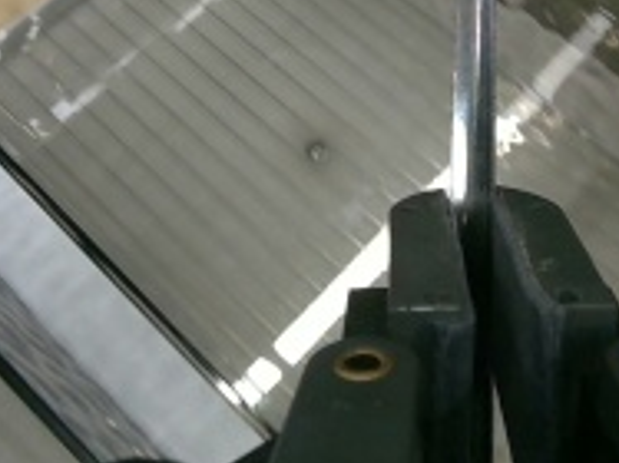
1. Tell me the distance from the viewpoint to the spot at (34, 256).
~26.2 cm.
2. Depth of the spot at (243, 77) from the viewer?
~28.0 cm.
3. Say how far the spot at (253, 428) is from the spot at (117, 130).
~12.1 cm.
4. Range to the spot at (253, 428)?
~23.5 cm.
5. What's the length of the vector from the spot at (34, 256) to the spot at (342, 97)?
~12.2 cm.
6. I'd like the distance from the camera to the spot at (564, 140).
~25.7 cm.
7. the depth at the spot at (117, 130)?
~27.6 cm.
